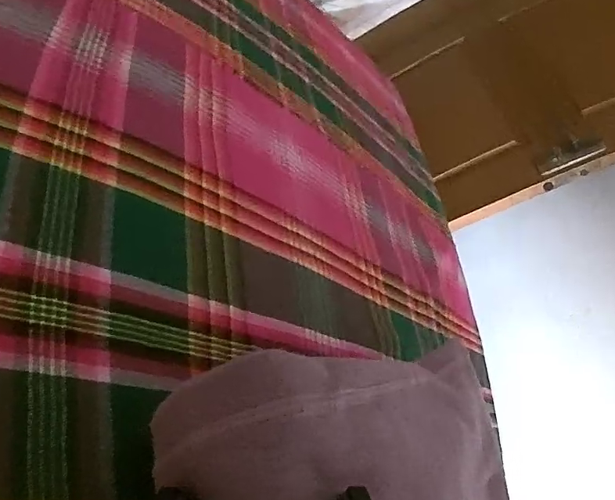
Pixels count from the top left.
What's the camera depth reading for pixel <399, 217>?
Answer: 39.9 centimetres
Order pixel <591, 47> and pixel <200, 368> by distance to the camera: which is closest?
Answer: pixel <200, 368>
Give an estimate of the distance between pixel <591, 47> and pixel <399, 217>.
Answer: 112.3 centimetres
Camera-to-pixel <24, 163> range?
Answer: 13.7 centimetres
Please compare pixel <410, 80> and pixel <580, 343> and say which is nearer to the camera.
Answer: pixel <580, 343>
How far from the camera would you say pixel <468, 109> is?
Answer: 125.6 centimetres
